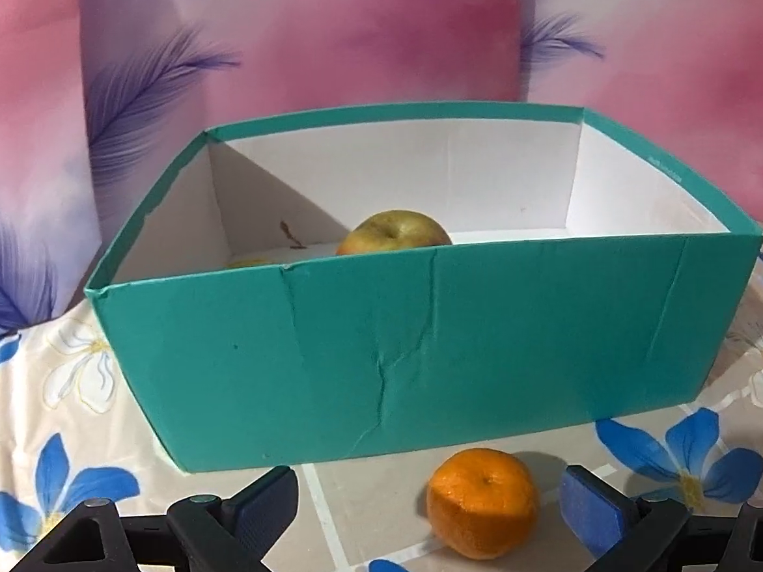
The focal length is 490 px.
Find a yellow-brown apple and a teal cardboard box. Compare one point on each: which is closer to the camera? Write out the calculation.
Yellow-brown apple: pixel (398, 228), depth ≈ 26.8 cm
Teal cardboard box: pixel (586, 289), depth ≈ 17.4 cm
Depths: 17.4 < 26.8
Answer: teal cardboard box
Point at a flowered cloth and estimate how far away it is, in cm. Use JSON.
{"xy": [25, 425], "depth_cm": 22.5}
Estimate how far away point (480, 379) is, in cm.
19.8
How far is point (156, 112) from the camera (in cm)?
30.5
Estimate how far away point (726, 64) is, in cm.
35.6
